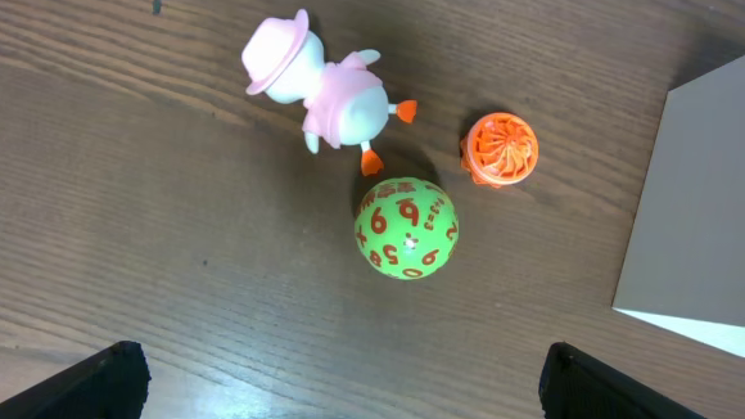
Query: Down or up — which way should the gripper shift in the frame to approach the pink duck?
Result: up
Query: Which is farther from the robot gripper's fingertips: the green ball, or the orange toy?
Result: orange toy
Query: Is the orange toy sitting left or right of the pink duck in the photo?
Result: right
